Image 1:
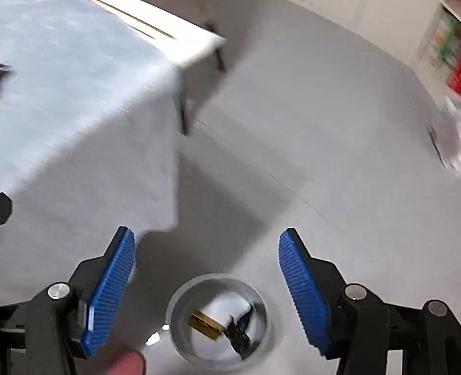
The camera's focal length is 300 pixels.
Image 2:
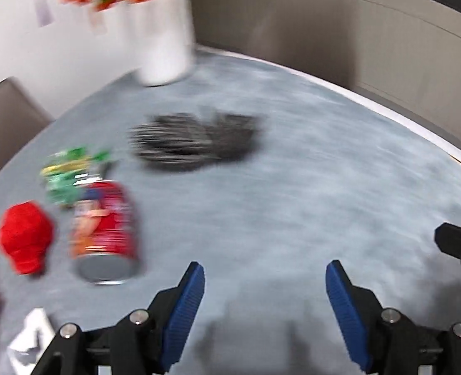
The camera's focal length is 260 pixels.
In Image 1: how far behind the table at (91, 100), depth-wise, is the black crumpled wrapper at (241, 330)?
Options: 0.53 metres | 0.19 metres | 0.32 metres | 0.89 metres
0.53 metres
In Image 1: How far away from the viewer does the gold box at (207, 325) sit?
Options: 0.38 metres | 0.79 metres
0.79 metres
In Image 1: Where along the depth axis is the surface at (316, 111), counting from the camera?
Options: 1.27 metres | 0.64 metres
1.27 metres
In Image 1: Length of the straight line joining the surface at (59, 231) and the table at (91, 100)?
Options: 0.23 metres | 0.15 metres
0.15 metres
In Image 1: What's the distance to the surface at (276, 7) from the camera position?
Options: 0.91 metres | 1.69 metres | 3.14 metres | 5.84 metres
1.69 metres
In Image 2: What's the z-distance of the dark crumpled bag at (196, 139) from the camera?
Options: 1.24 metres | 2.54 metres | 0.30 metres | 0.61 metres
0.30 metres
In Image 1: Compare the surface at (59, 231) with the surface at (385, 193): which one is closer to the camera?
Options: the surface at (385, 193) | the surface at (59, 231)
the surface at (59, 231)
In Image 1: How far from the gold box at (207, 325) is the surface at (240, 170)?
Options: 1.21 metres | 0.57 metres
0.57 metres
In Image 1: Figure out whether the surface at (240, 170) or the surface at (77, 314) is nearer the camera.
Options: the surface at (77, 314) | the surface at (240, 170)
the surface at (77, 314)
